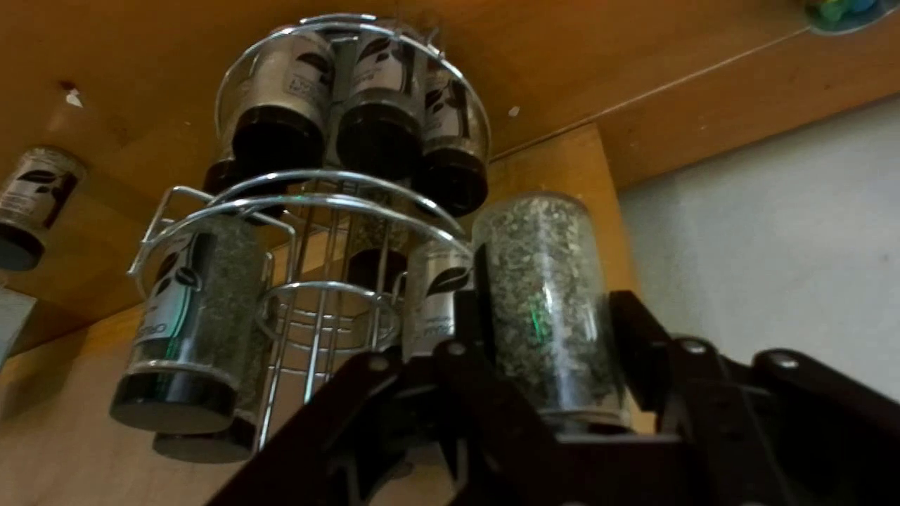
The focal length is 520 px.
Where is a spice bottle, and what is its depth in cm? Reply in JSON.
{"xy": [532, 232], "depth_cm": 16.9}
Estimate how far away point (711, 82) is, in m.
0.359
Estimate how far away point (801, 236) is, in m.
0.379
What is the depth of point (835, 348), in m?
0.337
